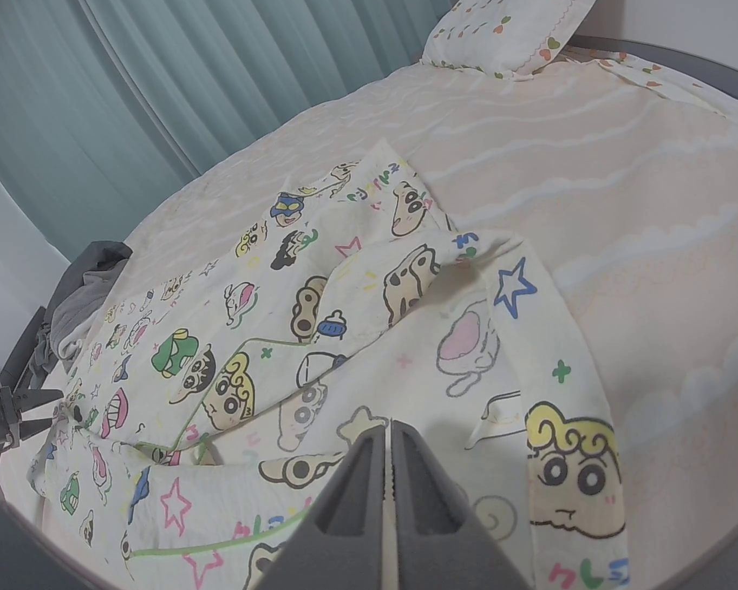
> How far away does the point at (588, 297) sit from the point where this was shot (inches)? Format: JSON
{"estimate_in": 4.3}
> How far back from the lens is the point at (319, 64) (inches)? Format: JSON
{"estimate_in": 43.0}
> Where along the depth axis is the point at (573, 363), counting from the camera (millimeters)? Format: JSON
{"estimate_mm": 81}
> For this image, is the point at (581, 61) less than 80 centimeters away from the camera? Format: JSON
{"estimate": true}
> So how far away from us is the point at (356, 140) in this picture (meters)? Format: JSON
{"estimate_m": 0.416}
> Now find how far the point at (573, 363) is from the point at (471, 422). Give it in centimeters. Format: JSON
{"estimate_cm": 4.4}
